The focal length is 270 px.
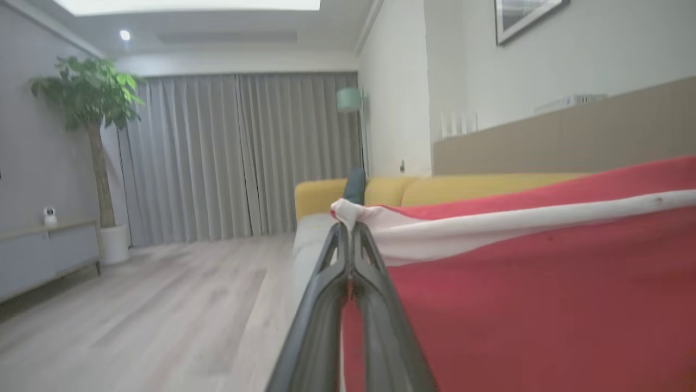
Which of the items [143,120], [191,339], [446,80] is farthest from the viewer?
[143,120]

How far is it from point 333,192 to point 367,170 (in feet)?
3.164

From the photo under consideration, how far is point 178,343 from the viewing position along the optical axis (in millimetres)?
1199

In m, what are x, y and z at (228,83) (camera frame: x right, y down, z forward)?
(-1.483, -1.551, 3.269)

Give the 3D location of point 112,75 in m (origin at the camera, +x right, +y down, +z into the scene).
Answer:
(-2.231, -1.251, 2.414)

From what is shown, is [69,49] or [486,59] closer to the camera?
[486,59]

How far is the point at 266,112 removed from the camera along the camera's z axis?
3388 mm

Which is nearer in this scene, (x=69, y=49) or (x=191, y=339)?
(x=191, y=339)

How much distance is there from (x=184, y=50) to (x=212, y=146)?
116.9 cm

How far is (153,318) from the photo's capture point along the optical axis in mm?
1441

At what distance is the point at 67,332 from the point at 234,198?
2.249 metres

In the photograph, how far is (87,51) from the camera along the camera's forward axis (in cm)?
264.1

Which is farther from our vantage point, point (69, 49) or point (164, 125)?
point (164, 125)

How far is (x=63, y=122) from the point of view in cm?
228.5

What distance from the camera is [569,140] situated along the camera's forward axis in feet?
2.730

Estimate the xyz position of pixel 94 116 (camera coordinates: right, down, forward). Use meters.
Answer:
(-2.358, -0.846, 2.366)

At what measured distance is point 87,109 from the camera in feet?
7.568

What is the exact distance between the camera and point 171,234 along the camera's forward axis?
3.317m

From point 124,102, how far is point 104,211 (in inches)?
42.97

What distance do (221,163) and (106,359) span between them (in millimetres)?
2626

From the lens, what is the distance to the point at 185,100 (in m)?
3.194

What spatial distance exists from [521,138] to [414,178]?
0.598m

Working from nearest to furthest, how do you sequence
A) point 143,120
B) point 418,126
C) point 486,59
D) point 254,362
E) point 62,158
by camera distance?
point 254,362, point 486,59, point 418,126, point 62,158, point 143,120
